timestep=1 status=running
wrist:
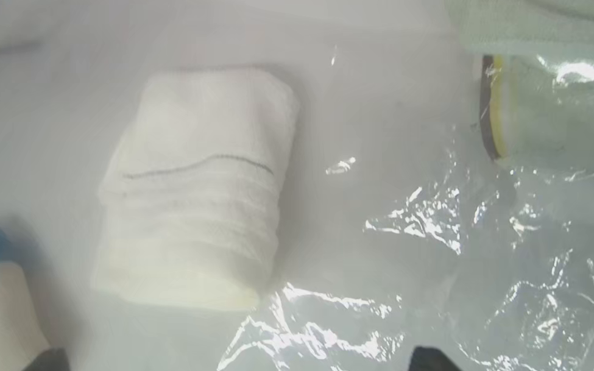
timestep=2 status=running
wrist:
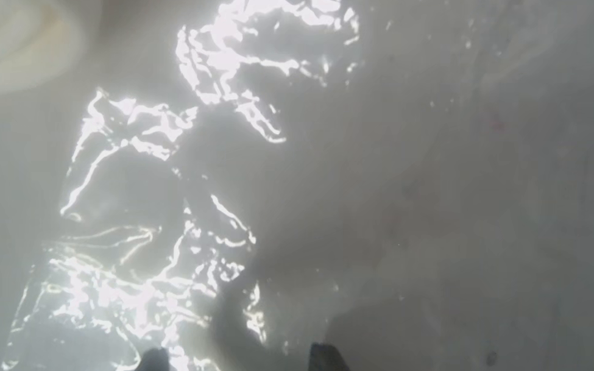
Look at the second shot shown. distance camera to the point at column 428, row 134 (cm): 9.7
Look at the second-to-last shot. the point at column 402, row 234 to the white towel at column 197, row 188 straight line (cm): 13.3
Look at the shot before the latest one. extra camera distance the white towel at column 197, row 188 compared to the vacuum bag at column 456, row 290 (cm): 4.4
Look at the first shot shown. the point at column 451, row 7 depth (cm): 25.1
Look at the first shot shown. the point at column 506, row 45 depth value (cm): 22.2
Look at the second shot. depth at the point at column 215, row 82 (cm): 10.1
